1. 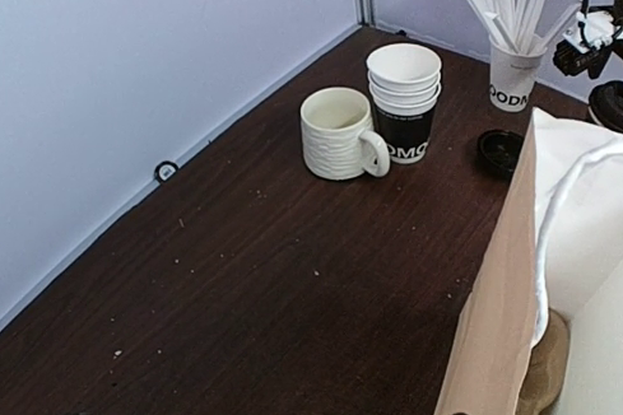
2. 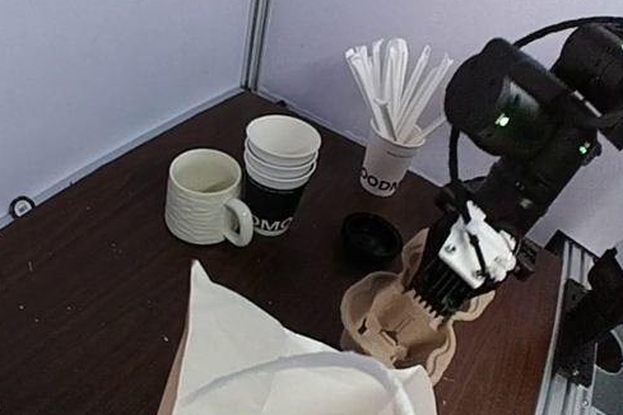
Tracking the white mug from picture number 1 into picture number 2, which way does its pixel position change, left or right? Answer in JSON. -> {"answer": "left"}
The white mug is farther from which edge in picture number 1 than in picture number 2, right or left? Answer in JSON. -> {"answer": "left"}
